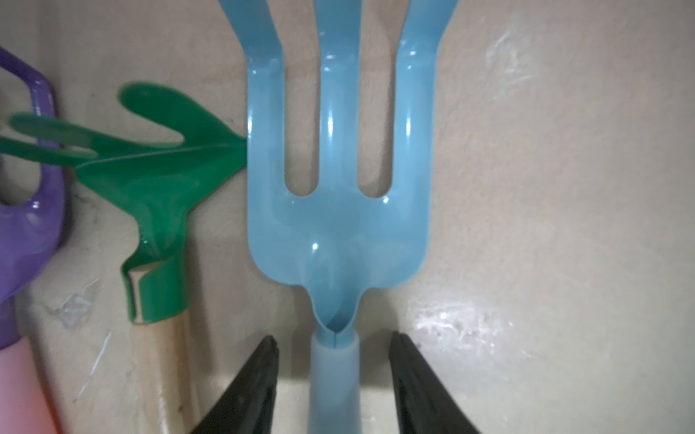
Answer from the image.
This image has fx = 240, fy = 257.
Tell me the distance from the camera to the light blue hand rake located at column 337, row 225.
The camera is 0.085 meters from the light blue hand rake located at column 337, row 225.
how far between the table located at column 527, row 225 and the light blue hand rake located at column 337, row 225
About 0.069 meters, straight-line.
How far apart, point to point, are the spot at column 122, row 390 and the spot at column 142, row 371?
0.041 meters or so.
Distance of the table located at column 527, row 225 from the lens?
Roughly 0.088 meters from the viewpoint.
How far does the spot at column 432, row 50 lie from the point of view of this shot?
Roughly 0.080 meters from the viewpoint.
